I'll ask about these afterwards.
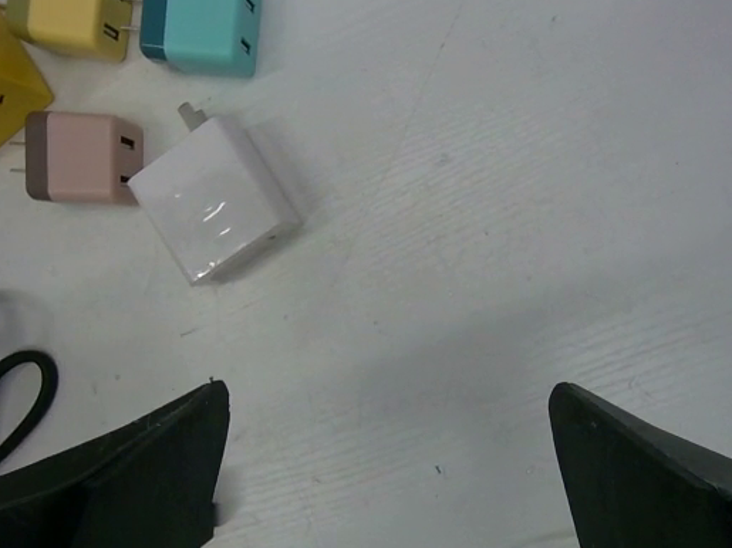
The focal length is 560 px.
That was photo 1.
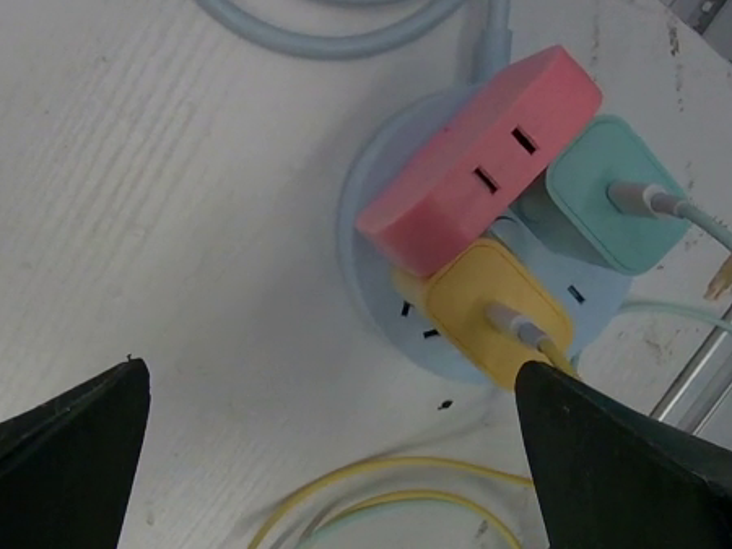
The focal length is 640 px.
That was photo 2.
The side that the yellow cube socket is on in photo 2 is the right.
